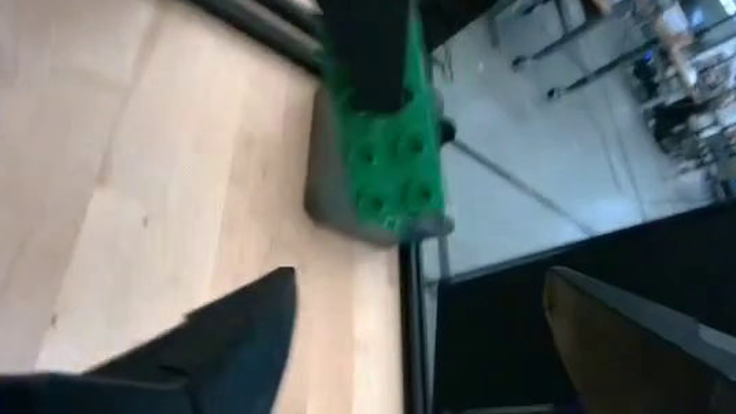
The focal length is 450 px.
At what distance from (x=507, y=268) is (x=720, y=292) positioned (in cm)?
64.5

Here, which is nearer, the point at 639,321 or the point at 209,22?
the point at 639,321

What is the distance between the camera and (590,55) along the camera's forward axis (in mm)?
3815

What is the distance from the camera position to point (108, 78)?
348 mm

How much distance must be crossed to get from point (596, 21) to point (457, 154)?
1.698 m

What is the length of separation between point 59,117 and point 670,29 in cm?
384.0

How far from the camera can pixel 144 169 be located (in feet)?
1.126

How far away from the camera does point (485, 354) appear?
1497 millimetres

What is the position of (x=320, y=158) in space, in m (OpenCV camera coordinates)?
(-0.047, -0.048, 0.442)

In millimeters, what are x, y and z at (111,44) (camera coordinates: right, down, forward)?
(-207, -131, 360)

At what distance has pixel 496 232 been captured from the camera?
7.523 feet

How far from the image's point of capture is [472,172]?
2.364m

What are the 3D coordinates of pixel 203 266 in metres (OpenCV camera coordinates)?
(-0.127, 0.046, 0.347)

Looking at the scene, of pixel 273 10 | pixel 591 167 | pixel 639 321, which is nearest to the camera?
pixel 639 321

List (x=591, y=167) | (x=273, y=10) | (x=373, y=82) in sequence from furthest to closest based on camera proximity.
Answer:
(x=591, y=167)
(x=273, y=10)
(x=373, y=82)

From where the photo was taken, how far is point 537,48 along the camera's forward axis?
371.8 cm

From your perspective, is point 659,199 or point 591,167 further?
point 659,199

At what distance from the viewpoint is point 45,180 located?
0.295 m

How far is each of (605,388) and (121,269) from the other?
311mm

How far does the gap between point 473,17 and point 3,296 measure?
7.928 feet

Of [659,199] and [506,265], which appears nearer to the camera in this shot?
[506,265]

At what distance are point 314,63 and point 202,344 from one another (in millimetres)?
479

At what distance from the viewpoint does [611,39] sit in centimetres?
382.7
